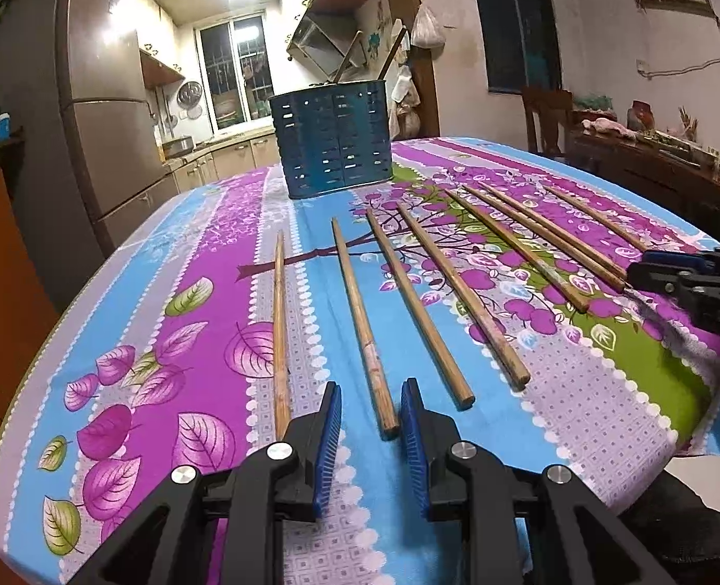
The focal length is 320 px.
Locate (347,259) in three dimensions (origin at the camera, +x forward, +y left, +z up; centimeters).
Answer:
(23.9, 1.0, 2.4)

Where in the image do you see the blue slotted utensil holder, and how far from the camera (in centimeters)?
(337,141), 37.6 centimeters

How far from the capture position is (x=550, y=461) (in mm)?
93

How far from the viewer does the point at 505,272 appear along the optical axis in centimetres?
20.2

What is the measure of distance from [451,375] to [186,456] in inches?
4.99

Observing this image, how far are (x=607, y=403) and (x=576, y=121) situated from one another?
7.482 ft

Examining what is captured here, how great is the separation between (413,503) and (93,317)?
13.02 inches

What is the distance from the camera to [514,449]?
10.2cm

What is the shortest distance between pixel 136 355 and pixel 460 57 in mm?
1850

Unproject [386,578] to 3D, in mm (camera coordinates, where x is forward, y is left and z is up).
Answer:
(70, -8, -89)

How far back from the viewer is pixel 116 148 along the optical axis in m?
0.72

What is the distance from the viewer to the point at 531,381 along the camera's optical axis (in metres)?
0.13

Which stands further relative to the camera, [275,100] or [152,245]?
[152,245]

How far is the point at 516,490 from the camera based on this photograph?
5.8 cm

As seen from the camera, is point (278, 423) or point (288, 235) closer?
point (278, 423)

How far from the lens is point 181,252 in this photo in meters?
0.33

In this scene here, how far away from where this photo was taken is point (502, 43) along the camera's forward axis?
1.36 metres

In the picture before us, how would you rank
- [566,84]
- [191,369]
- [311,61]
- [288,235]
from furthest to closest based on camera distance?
[311,61] → [566,84] → [288,235] → [191,369]

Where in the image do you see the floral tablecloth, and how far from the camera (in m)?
(126, 315), 0.232 m
